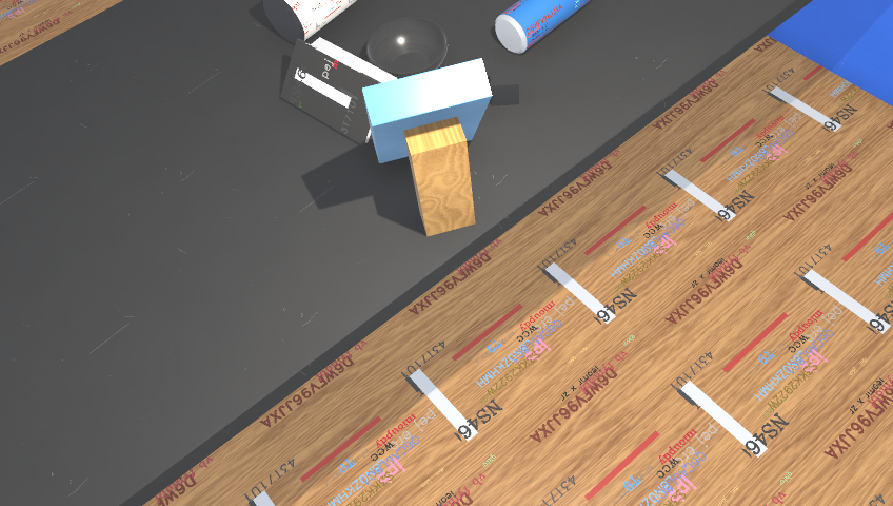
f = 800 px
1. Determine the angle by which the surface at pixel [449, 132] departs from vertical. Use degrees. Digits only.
90
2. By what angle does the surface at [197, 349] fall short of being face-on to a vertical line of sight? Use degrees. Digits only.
0
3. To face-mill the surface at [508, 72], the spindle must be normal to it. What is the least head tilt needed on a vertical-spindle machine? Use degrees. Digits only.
0
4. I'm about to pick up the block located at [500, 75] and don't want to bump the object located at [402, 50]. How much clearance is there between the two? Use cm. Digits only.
5.9
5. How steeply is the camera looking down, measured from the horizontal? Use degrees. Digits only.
55
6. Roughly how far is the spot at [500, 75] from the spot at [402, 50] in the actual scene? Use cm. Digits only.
15.1
